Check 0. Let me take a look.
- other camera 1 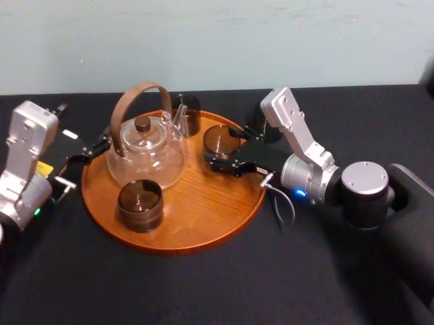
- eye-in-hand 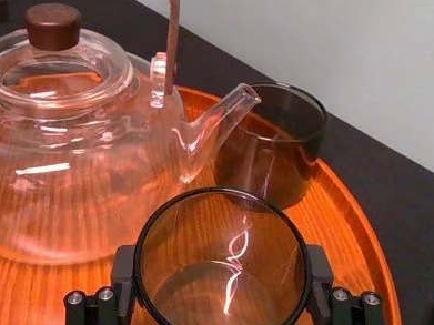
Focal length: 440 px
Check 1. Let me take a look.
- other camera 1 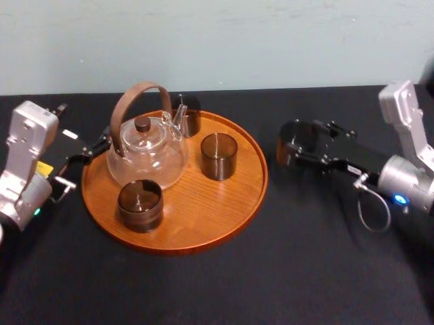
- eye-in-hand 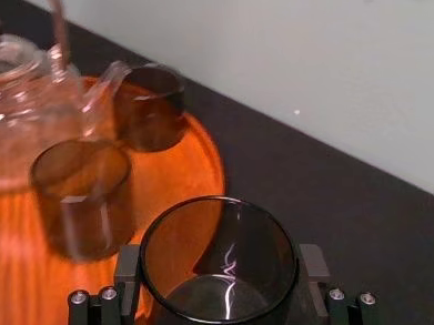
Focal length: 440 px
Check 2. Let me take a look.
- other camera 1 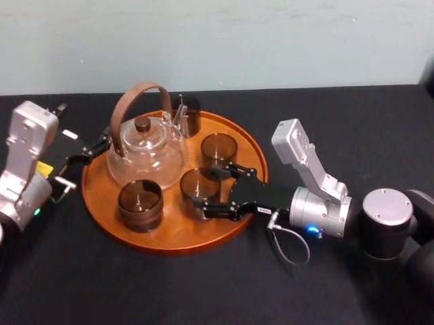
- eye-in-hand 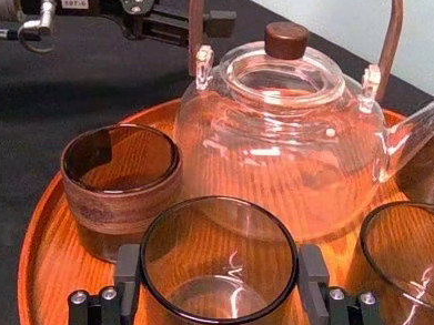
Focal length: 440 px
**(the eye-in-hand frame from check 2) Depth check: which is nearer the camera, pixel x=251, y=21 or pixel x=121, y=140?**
Pixel x=121, y=140.

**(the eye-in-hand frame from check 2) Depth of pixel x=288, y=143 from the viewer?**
25.3 cm.

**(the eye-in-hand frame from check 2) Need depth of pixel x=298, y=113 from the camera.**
25.4 cm.

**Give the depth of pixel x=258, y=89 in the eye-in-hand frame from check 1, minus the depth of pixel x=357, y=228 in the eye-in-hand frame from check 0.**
21.8 cm.

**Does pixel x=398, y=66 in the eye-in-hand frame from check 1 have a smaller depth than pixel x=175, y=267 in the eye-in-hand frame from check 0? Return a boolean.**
False

